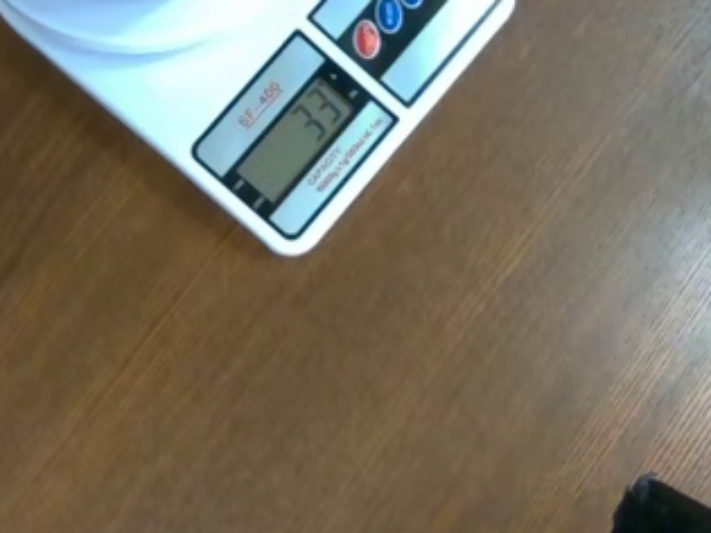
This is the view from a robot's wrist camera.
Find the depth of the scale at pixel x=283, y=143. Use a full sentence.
The distance from the camera to the scale at pixel x=283, y=143 is 29.3 cm.
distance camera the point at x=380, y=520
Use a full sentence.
The estimated depth of the point at x=380, y=520 from the camera is 30.1 cm.
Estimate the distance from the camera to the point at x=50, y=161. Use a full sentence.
From the viewpoint of this photo, the point at x=50, y=161 is 30.0 cm away.
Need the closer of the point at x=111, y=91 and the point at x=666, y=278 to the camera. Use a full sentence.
Of the point at x=111, y=91 and the point at x=666, y=278, the camera is closer to the point at x=111, y=91.
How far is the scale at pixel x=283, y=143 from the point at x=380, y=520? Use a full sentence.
The scale at pixel x=283, y=143 and the point at x=380, y=520 are 15.7 cm apart.
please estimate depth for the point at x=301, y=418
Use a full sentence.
In this image, the depth of the point at x=301, y=418 is roughly 30.1 cm.
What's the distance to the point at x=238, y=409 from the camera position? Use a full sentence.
The distance from the camera to the point at x=238, y=409 comes out to 29.8 cm.
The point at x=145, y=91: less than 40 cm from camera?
Yes
